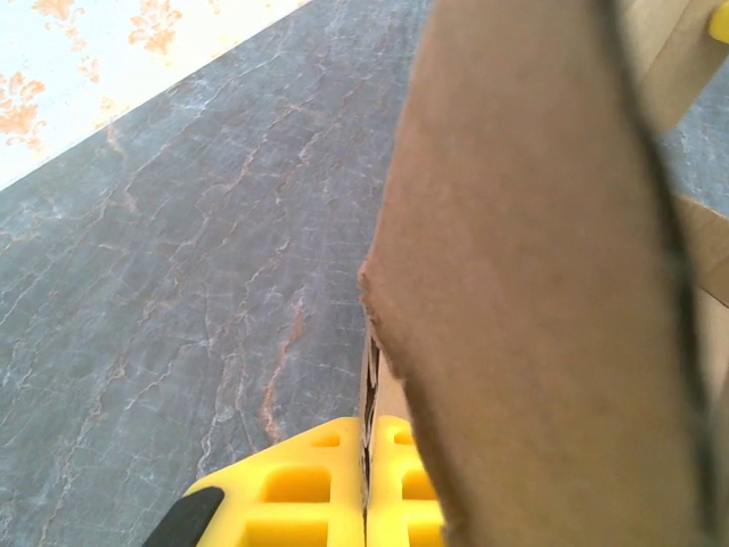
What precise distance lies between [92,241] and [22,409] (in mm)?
119

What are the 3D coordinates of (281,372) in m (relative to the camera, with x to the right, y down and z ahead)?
(-0.047, 0.059, 0.273)

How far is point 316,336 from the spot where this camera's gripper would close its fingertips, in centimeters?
19.6

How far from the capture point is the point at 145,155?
1.191ft

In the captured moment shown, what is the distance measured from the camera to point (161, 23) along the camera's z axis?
0.403m

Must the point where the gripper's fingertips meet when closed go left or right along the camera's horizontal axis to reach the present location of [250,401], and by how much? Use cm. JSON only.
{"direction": "left", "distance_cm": 6.5}

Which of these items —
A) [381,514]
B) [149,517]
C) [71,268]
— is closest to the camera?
[381,514]

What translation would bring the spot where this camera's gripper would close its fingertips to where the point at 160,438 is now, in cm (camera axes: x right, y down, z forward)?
(-11.2, 5.7, 15.5)

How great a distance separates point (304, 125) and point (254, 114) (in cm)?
4.7

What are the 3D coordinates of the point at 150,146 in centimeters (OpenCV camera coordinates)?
(-17.2, -10.6, 36.9)

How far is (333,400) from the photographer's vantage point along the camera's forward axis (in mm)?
266

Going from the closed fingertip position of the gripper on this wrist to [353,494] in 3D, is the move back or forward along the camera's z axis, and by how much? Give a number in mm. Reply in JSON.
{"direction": "back", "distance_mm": 30}

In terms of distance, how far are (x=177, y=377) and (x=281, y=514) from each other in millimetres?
233

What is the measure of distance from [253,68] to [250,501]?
448mm

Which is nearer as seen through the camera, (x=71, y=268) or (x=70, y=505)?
(x=70, y=505)

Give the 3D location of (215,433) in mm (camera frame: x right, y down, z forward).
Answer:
(-81, 90, 252)

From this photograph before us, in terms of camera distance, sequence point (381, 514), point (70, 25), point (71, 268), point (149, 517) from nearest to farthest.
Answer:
point (381, 514) → point (149, 517) → point (71, 268) → point (70, 25)

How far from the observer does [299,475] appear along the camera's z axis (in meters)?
0.072

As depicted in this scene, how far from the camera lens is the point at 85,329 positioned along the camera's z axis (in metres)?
0.280

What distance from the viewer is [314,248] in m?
0.324

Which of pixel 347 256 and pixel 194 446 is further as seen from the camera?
pixel 347 256

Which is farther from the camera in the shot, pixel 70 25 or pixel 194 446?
pixel 70 25

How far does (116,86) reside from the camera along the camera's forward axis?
1.305 ft

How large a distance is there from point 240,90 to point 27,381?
0.959 ft

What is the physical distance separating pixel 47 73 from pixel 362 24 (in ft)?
1.011

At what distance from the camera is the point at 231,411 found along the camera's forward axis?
259mm

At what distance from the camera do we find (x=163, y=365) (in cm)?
27.1
